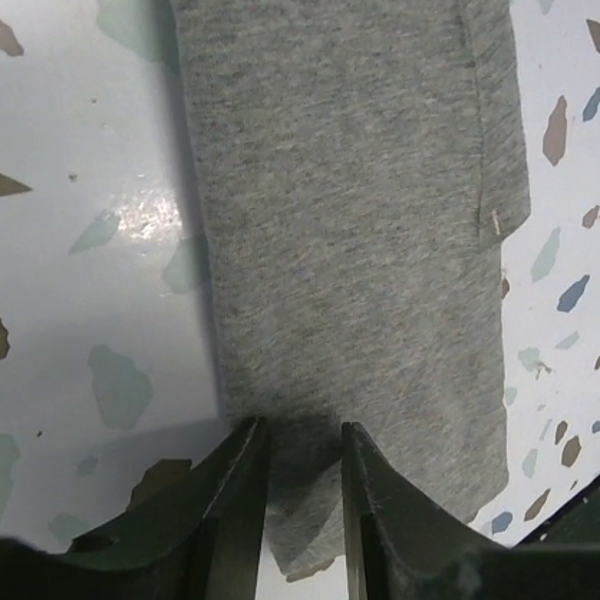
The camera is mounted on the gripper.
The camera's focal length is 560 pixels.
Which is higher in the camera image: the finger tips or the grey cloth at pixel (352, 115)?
The grey cloth at pixel (352, 115).
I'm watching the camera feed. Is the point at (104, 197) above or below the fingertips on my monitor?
Above.
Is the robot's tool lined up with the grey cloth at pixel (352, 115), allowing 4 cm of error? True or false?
False.
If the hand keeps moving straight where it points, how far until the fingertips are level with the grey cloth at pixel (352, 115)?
Roughly 4.3 cm.
